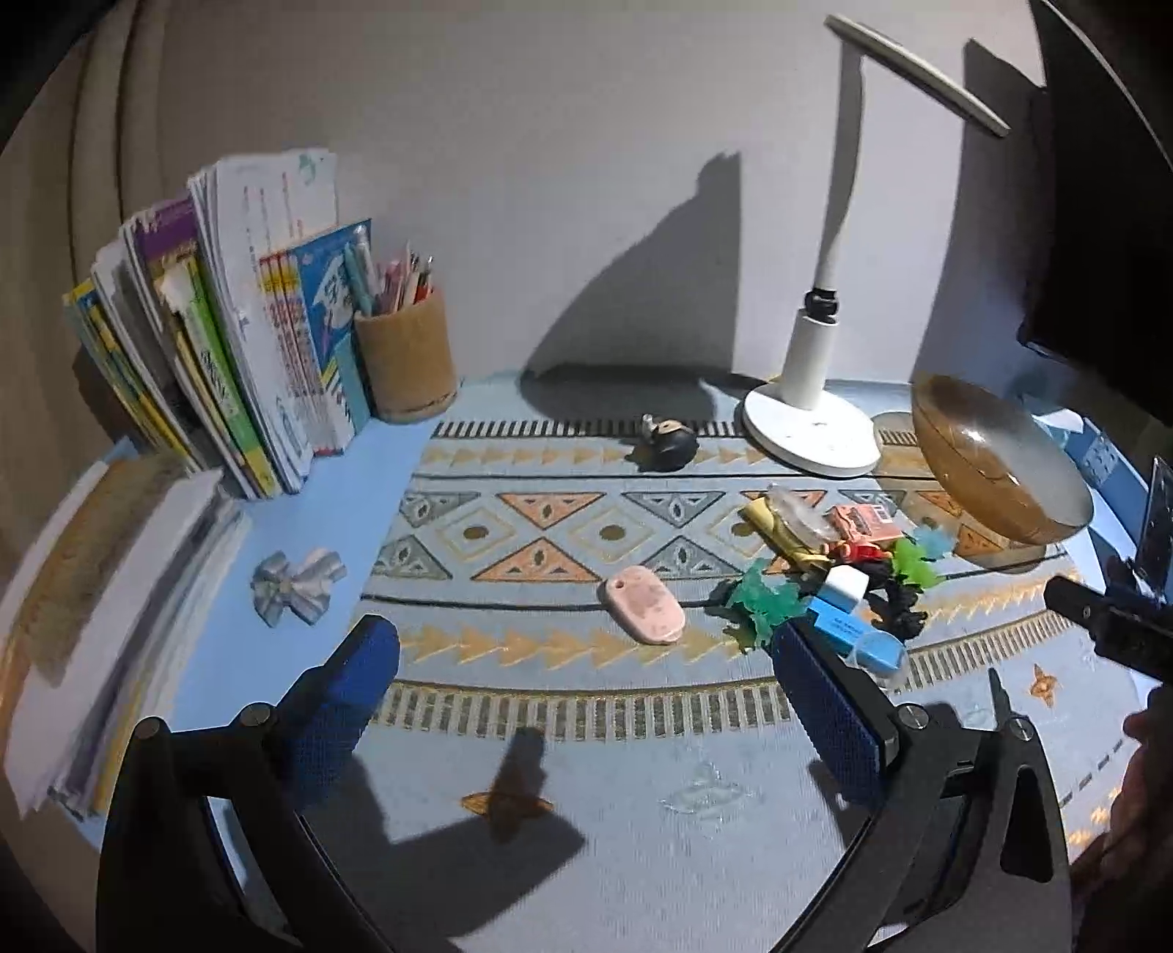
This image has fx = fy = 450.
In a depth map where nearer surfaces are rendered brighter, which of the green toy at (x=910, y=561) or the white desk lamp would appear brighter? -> the green toy
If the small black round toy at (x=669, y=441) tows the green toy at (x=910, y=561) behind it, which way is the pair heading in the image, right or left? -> left
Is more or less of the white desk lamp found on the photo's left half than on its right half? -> less
